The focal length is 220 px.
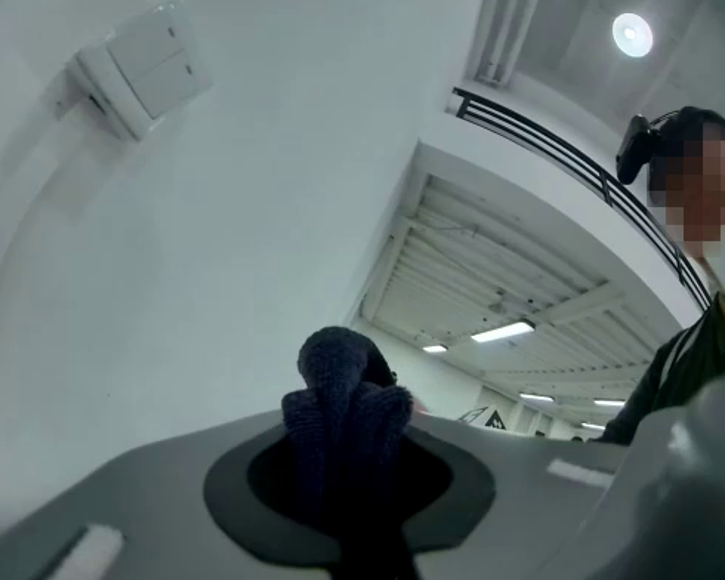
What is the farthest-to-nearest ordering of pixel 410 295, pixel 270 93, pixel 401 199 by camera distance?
pixel 410 295 → pixel 401 199 → pixel 270 93

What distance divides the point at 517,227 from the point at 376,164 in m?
1.465

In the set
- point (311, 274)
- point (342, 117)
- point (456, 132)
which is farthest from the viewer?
point (456, 132)

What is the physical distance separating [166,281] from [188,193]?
0.110 metres

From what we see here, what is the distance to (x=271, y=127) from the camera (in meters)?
0.258

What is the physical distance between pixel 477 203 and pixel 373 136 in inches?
53.97

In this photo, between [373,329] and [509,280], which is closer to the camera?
[509,280]

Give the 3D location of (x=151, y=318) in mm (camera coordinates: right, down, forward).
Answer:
(-258, 35, 206)

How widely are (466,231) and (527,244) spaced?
537mm

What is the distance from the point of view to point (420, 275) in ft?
10.251

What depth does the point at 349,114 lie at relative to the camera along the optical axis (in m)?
0.426

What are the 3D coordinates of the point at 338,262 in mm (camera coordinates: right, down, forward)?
(-98, -112, 895)

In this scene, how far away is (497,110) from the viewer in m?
1.636

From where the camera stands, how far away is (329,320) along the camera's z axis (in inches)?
51.69

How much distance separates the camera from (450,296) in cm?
324.1

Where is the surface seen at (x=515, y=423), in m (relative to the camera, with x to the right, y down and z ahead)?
(4.782, 4.048, 5.616)

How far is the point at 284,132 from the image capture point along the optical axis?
0.287 m

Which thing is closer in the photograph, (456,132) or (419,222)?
(456,132)

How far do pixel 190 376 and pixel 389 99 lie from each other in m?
0.879

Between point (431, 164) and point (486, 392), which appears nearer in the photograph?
point (431, 164)

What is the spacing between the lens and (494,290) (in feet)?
8.272

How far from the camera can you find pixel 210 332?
333mm

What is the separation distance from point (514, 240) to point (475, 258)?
49.6 centimetres
